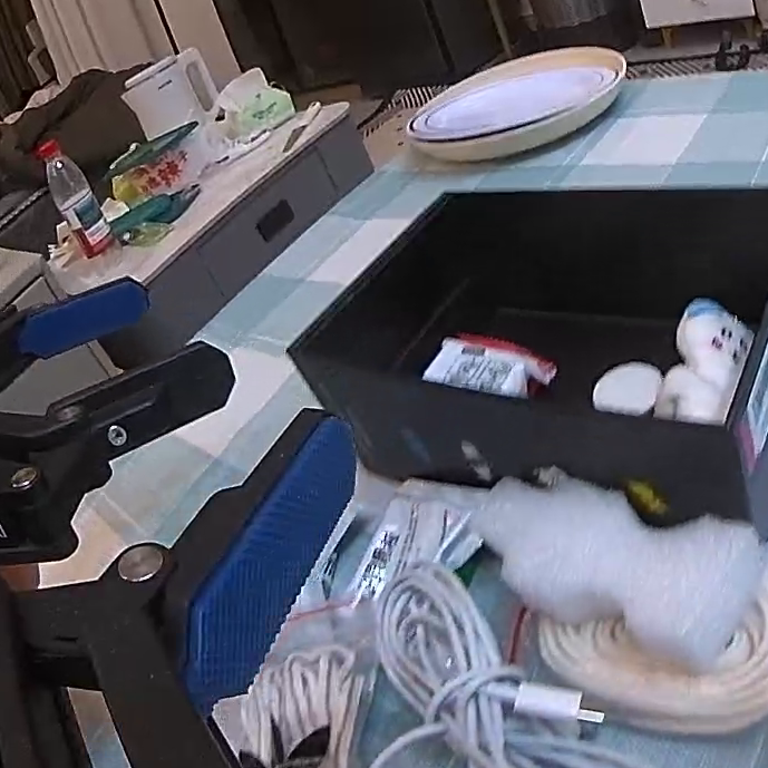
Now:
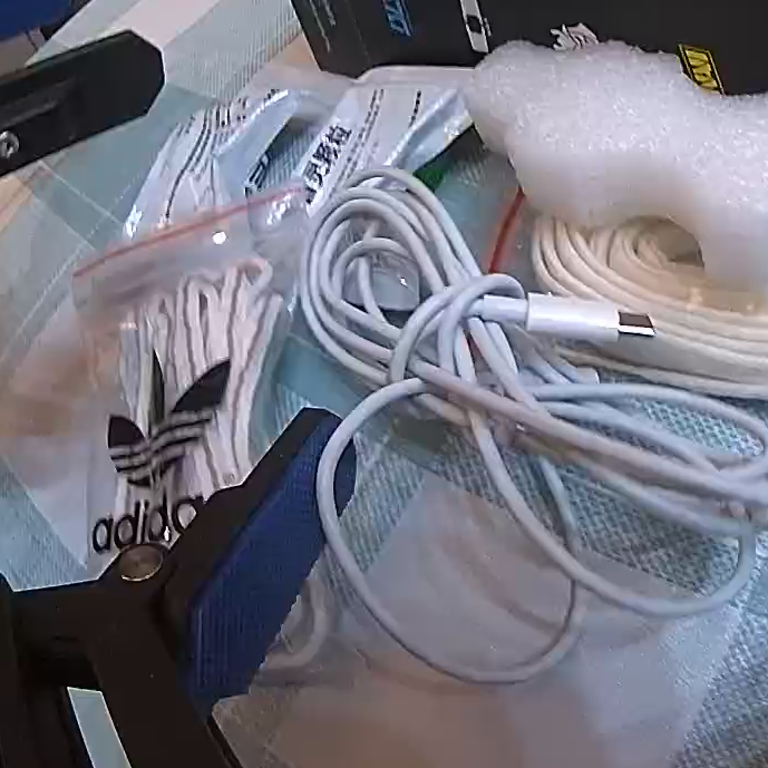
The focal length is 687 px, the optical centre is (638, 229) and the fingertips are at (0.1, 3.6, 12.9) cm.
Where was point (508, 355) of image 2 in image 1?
[499, 724]
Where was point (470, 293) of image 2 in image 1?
[479, 680]
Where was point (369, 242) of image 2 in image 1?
[422, 614]
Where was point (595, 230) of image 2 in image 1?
[581, 624]
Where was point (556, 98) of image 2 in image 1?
[536, 537]
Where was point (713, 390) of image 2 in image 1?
[676, 729]
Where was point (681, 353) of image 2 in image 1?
[646, 709]
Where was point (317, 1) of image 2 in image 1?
[354, 427]
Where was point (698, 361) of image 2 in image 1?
[659, 713]
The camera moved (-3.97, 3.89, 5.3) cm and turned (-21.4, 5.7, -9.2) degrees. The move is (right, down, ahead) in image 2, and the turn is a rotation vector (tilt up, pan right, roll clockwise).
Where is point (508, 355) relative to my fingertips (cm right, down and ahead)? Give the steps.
Match in image 1: (499, 724)
Lens distortion: too large to triangulate
Estimated depth ≈ 11.6 cm
Right of the camera = (x - centre x) * depth / focal length = (508 - 638) * 11.6 / 687 = -2.2 cm
Down from the camera = (y - centre y) * depth / focal length = (355 - 229) * 11.6 / 687 = 2.1 cm
Offset = (right, down, depth) - fingertips = (-2.2, 2.1, 11.6) - (0.1, 3.6, 12.9) = (-2.3, -1.5, -1.3) cm
Is that point where the fingertips would close? maybe
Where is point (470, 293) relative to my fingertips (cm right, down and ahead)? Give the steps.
Match in image 1: (479, 680)
Lens distortion: too large to triangulate
Estimated depth ≈ 11.8 cm
Right of the camera = (x - centre x) * depth / focal length = (470 - 638) * 11.8 / 687 = -2.9 cm
Down from the camera = (y - centre y) * depth / focal length = (293 - 229) * 11.8 / 687 = 1.1 cm
Offset = (right, down, depth) - fingertips = (-2.9, 1.1, 11.8) - (0.1, 3.6, 12.9) = (-3.0, -2.5, -1.1) cm
Is that point where the fingertips would close? no
